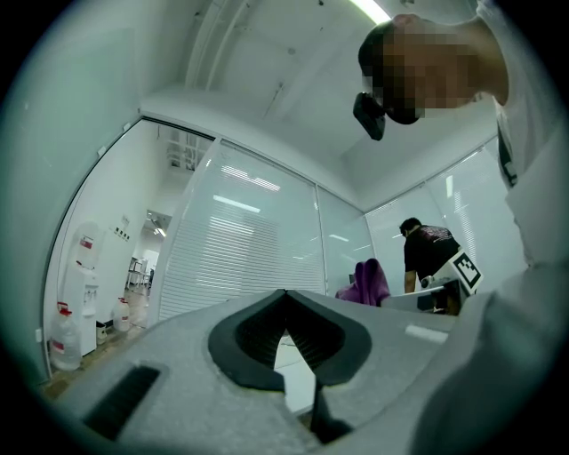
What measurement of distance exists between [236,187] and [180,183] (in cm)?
249.8

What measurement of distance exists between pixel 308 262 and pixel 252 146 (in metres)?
1.375

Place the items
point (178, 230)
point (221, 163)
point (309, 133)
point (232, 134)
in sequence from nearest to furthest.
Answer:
point (178, 230)
point (221, 163)
point (232, 134)
point (309, 133)

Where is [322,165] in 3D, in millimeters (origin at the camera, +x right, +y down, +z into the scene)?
(626, -1008, 2101)

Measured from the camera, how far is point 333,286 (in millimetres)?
1208

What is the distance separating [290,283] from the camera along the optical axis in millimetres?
1008

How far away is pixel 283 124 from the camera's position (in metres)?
2.020

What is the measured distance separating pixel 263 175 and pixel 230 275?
991 mm

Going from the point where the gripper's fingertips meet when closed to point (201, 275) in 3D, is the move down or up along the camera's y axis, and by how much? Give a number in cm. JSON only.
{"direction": "down", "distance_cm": 24.7}

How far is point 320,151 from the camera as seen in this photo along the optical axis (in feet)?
7.738

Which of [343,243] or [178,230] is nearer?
[178,230]

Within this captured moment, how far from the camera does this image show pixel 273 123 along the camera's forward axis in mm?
1876

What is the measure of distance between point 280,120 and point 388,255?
9.674 ft

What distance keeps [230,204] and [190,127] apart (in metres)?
0.984

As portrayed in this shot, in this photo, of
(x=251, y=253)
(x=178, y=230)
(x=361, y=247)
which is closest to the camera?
(x=178, y=230)

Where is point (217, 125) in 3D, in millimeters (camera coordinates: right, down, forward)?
(-751, -1113, 1196)

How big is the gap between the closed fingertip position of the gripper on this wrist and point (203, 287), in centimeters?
82.6

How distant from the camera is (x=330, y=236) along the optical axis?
1486 millimetres

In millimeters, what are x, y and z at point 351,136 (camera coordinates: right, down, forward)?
(1399, -1879, 2348)

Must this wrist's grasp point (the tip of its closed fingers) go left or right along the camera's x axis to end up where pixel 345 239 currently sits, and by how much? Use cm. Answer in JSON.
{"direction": "right", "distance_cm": 77.1}

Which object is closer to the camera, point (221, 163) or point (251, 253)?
point (251, 253)

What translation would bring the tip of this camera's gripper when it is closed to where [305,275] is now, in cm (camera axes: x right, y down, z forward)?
(16.9, 37.6, 100.6)

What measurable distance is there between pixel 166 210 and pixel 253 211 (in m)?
2.395

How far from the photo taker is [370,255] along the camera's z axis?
6.139 feet

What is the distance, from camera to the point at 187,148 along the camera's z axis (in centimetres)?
207.6

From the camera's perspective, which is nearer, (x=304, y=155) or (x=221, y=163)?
(x=221, y=163)

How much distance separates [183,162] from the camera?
2378mm
